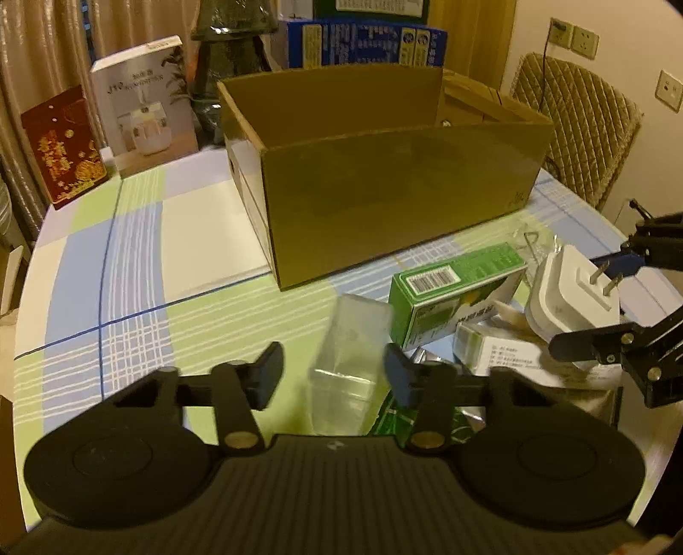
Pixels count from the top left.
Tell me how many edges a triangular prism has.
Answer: nine
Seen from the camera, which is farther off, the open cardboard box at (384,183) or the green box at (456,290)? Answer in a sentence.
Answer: For the open cardboard box at (384,183) versus the green box at (456,290), the deeper object is the open cardboard box.
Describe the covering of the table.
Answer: a plaid cloth in blue, green and white
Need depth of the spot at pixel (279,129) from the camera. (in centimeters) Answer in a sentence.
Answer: The spot at pixel (279,129) is at a depth of 39.3 cm.
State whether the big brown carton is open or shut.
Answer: open
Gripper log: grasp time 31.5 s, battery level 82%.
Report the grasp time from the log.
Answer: 31.5 s
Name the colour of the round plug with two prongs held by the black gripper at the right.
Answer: it's white, and squarish rather than round
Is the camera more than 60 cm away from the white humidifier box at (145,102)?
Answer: No.
